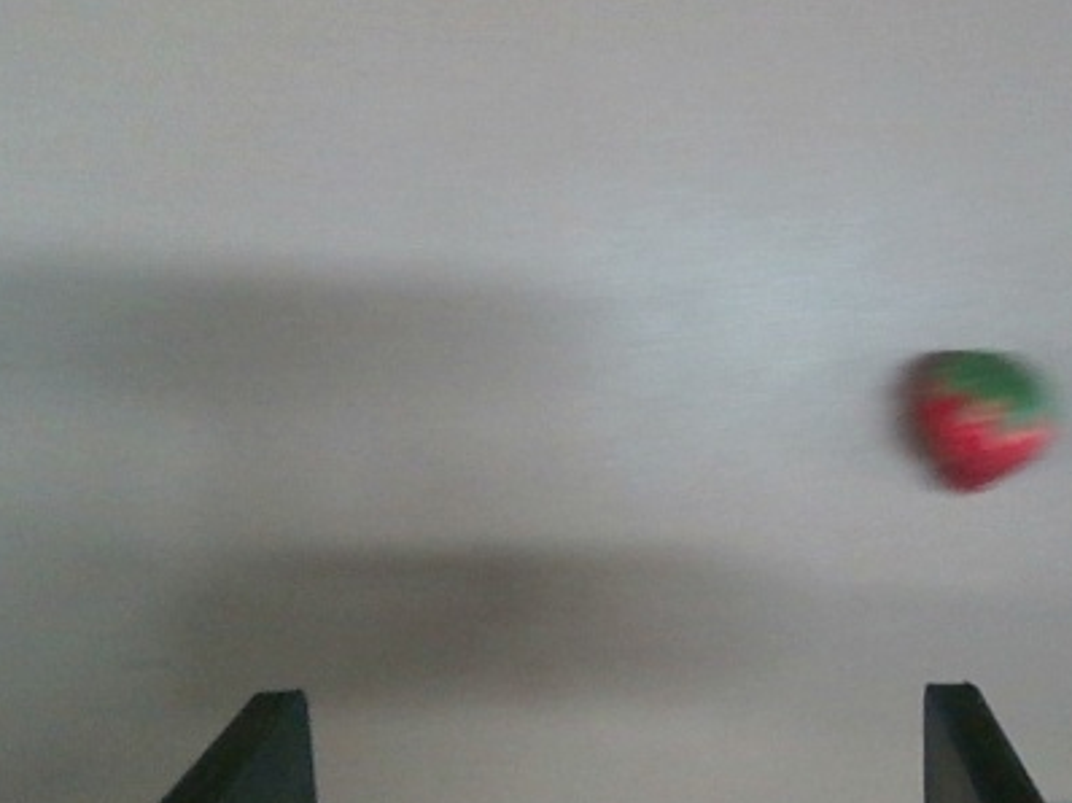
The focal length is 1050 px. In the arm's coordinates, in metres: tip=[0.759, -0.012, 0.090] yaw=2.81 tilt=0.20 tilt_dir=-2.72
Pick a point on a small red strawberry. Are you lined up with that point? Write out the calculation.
Small red strawberry: at (979, 402)
Spot straight below the gripper: (585, 578)
Offset right in the image ≈ 0.096 m
Offset up in the image ≈ 0.041 m
Image right, in the arm's axes = (cos(yaw), sin(yaw)) = (cos(2.81), sin(2.81)) = (-0.946, 0.326)
Image up, in the arm's axes = (-sin(yaw), cos(yaw)) = (-0.326, -0.946)
Move = offset right × image right + offset up × image up = 0.096 × (-0.946, 0.326) + 0.041 × (-0.326, -0.946) = (-0.104, -0.007) m
New position = tip + move = (0.759, -0.012) + (-0.104, -0.007) = (0.655, -0.019) m
Distance to move = √((-0.104)² + (-0.007)²) = 0.104 m
Lined up (within 0.02 m)? 0.104 ≥ 0.02, so no
